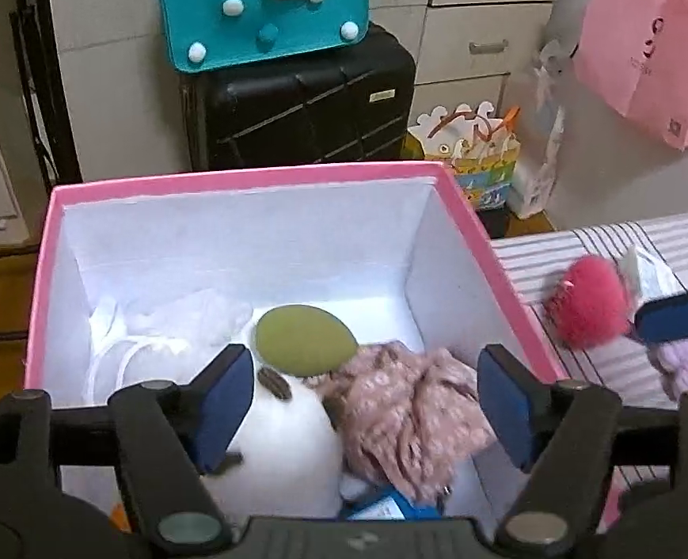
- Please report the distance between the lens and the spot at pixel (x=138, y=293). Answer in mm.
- ~326 millimetres
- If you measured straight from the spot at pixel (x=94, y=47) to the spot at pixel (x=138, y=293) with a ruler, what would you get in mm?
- ~702 millimetres
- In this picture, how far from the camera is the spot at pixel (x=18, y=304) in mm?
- ~1094 millimetres
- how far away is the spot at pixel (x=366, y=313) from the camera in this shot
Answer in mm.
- ~369 millimetres
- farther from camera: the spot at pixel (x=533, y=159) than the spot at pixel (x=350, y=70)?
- Yes
